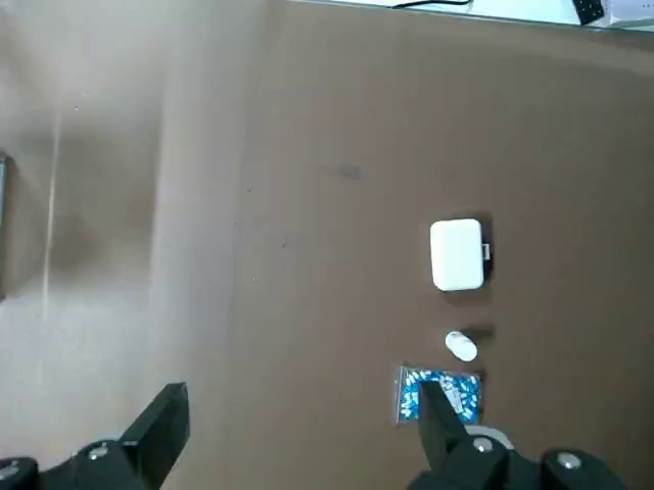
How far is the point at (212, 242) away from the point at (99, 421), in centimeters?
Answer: Around 34.9 cm.
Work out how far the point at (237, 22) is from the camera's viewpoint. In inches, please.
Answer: 24.2 in or so.
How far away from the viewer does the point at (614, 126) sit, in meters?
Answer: Looks like 0.636 m.
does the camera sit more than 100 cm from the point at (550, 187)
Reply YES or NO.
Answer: NO
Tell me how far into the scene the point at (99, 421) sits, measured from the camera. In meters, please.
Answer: About 0.643 m from the camera.
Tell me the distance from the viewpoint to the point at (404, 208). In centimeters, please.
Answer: Around 63.5 cm.
